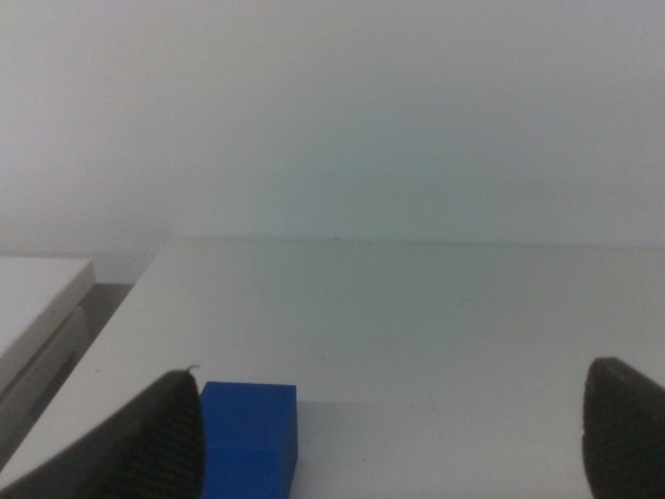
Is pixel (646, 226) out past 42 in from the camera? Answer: no
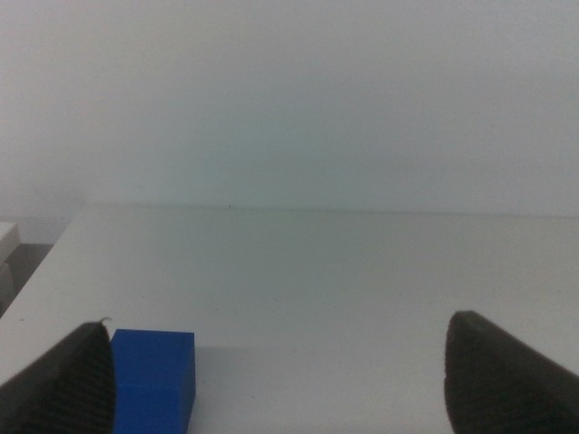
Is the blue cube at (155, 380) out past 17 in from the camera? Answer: no
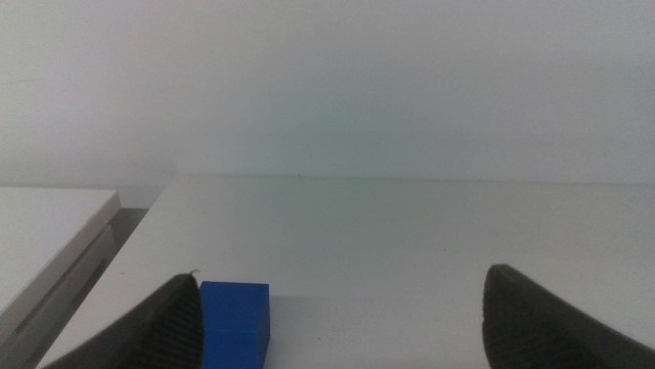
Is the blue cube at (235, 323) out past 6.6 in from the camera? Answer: yes
